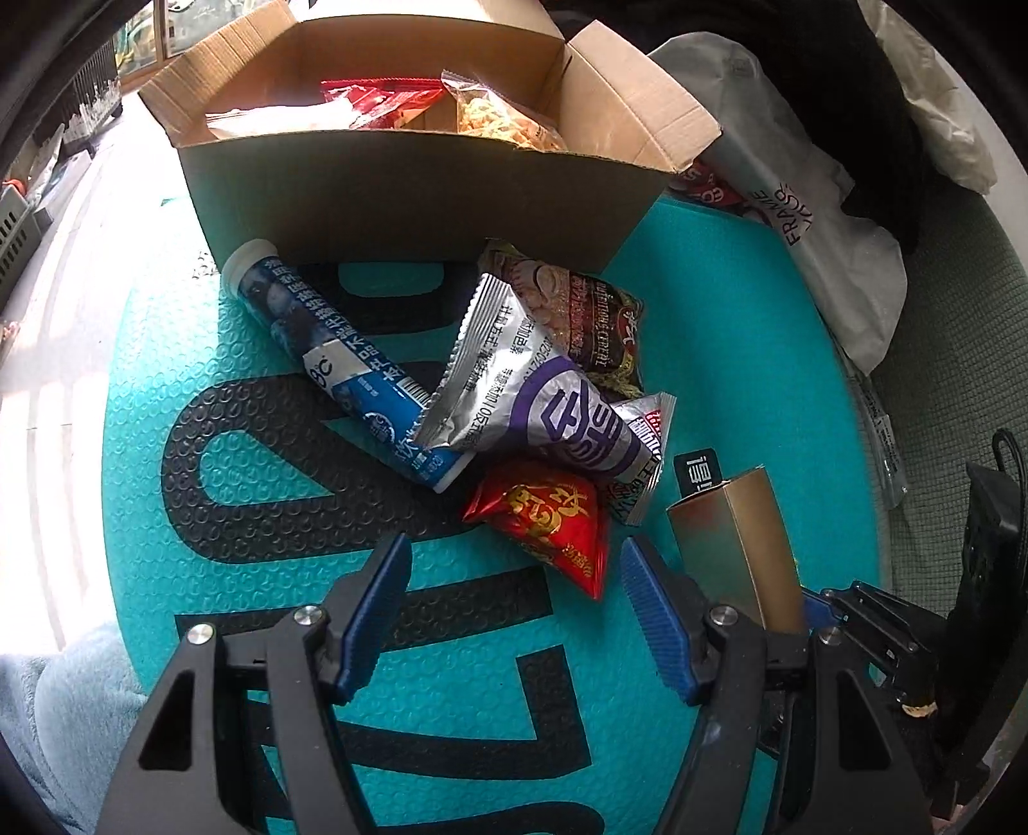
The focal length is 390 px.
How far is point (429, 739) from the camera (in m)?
0.129
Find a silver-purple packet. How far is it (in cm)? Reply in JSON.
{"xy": [540, 392], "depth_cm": 13.2}
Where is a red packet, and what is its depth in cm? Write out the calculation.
Location: (553, 521)
Opposite edges: (531, 554), (578, 476)
Apparent size = sqrt((578 - 531)^2 + (554 - 476)^2) = 91 px
Real size: about 3.5 cm
Distance = focal length * real size / apparent size = 390 * 3.5 / 91 = 15.0 cm
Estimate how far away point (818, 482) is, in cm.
24.8
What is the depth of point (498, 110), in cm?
18.4
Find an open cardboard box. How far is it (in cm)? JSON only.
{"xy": [412, 187], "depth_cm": 13.8}
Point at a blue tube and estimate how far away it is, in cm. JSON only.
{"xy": [341, 360], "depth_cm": 13.9}
